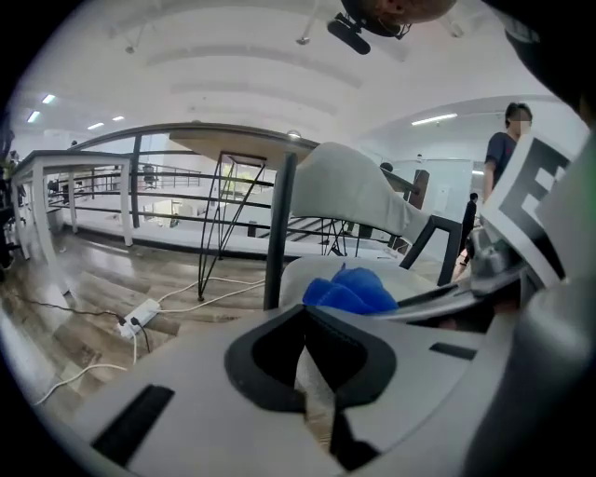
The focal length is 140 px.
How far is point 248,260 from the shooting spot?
42.04 inches

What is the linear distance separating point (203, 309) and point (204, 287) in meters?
0.115

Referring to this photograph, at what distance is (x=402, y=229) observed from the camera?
0.429 metres

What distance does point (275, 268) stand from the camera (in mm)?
155

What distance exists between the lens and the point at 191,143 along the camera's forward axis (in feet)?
1.241

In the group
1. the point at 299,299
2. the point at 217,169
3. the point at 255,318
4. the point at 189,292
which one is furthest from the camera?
the point at 189,292

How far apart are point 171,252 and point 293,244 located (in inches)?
41.37

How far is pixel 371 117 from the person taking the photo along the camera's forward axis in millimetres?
2140

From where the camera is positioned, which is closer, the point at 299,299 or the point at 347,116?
the point at 299,299

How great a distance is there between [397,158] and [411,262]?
450.6 cm

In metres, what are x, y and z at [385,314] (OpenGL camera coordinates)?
(0.063, -0.058, -0.088)

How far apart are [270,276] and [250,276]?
833 mm

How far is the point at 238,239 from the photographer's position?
3.887 feet

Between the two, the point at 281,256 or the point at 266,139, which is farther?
the point at 266,139

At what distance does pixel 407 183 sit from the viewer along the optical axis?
1.319 meters

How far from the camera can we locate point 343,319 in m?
0.079

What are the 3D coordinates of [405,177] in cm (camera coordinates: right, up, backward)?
(295.9, 170.1, -325.7)
